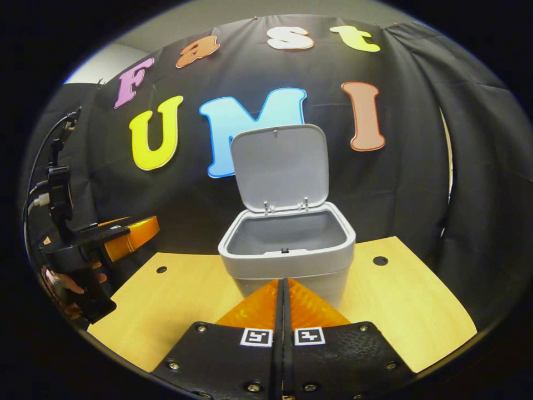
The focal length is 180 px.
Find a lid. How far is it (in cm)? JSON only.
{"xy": [279, 154], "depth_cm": 32.4}
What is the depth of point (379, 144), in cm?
50.6
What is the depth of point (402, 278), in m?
0.376
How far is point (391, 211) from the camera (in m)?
0.586
